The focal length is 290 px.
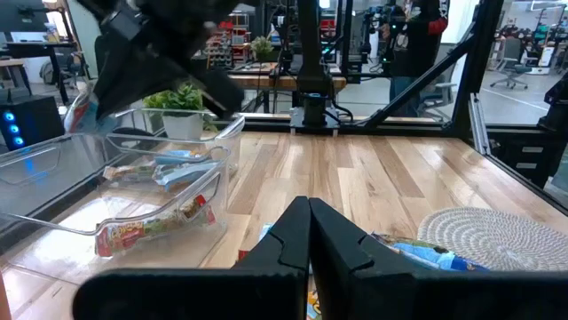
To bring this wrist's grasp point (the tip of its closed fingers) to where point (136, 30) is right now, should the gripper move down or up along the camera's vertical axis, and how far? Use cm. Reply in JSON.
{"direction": "up", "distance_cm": 13.1}

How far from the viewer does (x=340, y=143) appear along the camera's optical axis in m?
0.691

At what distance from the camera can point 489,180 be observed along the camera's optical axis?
1.679ft

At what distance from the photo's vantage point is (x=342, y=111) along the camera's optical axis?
82.9 centimetres

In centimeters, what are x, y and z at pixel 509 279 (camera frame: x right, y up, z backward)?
(2.7, -1.4, -3.5)

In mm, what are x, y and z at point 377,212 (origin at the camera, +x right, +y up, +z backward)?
(133, -73, -418)

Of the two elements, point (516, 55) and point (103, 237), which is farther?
point (516, 55)

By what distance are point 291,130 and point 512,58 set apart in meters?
4.518

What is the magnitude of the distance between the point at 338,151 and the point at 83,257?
488mm

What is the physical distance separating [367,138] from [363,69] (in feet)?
6.031

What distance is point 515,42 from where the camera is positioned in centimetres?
380.0

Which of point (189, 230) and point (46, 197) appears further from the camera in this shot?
point (46, 197)

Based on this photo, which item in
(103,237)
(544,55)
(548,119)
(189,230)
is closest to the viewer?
(103,237)

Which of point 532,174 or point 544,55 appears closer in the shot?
point 532,174

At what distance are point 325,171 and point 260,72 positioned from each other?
109.7 centimetres

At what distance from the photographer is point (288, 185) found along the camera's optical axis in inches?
19.54

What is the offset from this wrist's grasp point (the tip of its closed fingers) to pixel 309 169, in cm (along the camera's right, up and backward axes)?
(3.4, 0.6, -44.5)

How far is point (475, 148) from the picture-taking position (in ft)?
2.185

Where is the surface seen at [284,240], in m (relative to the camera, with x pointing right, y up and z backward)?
(0.000, -0.019, -0.069)

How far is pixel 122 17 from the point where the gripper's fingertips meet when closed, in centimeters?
24.5

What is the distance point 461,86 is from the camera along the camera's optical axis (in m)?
0.700

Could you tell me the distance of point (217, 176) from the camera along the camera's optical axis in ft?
1.214

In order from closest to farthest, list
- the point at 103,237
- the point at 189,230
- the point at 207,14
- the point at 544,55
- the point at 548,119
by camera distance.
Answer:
the point at 207,14 → the point at 103,237 → the point at 189,230 → the point at 548,119 → the point at 544,55

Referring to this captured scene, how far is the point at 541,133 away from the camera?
2.389 feet

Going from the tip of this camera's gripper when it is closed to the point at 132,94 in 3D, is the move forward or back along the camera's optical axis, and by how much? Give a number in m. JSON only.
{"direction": "forward", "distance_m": 0.147}

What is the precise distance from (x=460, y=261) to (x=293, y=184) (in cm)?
27.7

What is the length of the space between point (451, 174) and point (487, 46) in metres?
0.348
